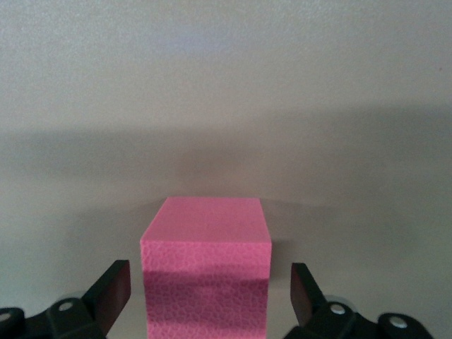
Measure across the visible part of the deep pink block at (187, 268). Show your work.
Real size ≈ 5.7 cm
Edge pixels: (142, 268), (270, 268)
Size in pixels = 270 - 142 = 128 px
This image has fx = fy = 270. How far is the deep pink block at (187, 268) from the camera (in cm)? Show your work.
Distance from the camera = focal length · real size / size in pixels = 270 · 5.7 / 128 = 12.0 cm
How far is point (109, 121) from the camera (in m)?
0.159
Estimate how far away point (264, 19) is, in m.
0.140
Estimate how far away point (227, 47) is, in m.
0.145
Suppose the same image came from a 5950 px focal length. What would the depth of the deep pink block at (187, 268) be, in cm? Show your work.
Distance from the camera = focal length · real size / size in pixels = 5950 · 5.7 / 128 = 265.0 cm
